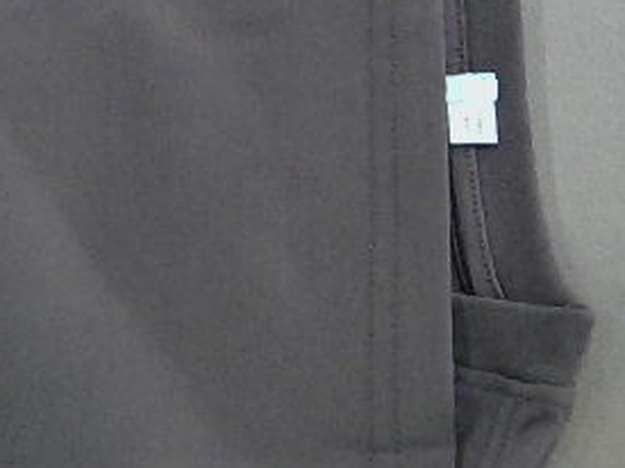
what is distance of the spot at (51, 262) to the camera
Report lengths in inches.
11.6

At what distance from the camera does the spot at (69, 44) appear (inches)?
12.1

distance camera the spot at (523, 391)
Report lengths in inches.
10.4

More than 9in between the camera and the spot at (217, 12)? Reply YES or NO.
YES

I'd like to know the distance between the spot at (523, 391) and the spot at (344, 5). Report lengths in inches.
4.4

